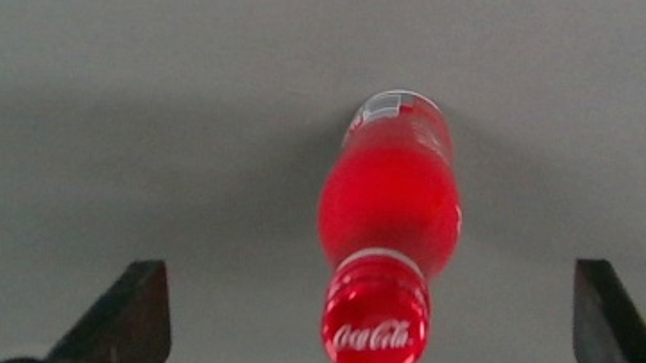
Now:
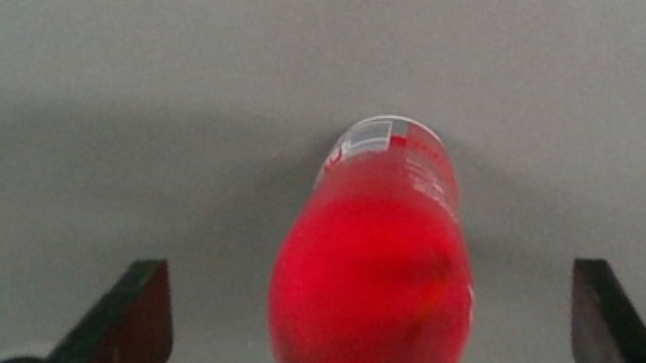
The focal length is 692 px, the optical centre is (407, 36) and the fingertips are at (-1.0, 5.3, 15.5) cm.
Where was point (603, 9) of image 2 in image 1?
[566, 3]
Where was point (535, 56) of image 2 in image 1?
[513, 41]
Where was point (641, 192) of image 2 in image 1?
[599, 147]
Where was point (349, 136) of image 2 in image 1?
[367, 107]
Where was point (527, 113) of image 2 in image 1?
[507, 86]
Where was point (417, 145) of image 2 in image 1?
[421, 113]
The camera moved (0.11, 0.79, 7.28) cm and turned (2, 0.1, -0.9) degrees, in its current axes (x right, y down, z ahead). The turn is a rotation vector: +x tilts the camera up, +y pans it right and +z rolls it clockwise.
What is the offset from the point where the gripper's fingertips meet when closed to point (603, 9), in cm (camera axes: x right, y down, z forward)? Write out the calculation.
In image 1: (566, 3)
Lens distortion: small
Without the rotation = (566, 3) rotated by (-2, -0.1, 0.9) degrees = (565, 30)
Disparity in x = 565 - 603 = -38 px
Pixels from centre = 565 - 407 = 158 px
Depth = (focal length * move right - pixels from centre * move ahead) / disparity = (692 * 0.11 - 158 * 7.28) / (-38) = (76.12 - 1150.24) / (-38) = -1074.12 / (-38) = 28.3 cm
Right of the camera = (x - centre x) * depth / focal length = (603 - 407) * 28.3 / 692 = 8.0 cm
Down from the camera = (y - centre y) * depth / focal length = (9 - 36) * 28.3 / 692 = -1.1 cm
From the fingertips = (right, down, depth) - fingertips = (8.0, -1.1, 28.3) - (-1.0, 5.3, 15.5) = (9.0, -6.4, 12.8) cm
Would the fingertips close on that exact spot? no
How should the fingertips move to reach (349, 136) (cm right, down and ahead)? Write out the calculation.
In image 1: (367, 107)
Lens distortion: small
Without the rotation = (367, 107) rotated by (-2, -0.1, 0.9) degrees = (364, 131)
Disparity in x = 364 - 349 = 15 px
Pixels from centre = 364 - 407 = -43 px
Depth = (focal length * move right - pixels from centre * move ahead) / disparity = (692 * 0.11 - (-43) * 7.28) / 15 = (76.12 - (-313.04)) / 15 = 389.16 / 15 = 25.9 cm
Right of the camera = (x - centre x) * depth / focal length = (349 - 407) * 25.9 / 692 = -2.2 cm
Down from the camera = (y - centre y) * depth / focal length = (136 - 36) * 25.9 / 692 = 3.7 cm
From the fingertips = (right, down, depth) - fingertips = (-2.2, 3.7, 25.9) - (-1.0, 5.3, 15.5) = (-1.2, -1.6, 10.4) cm
Would the fingertips close on that exact spot? no
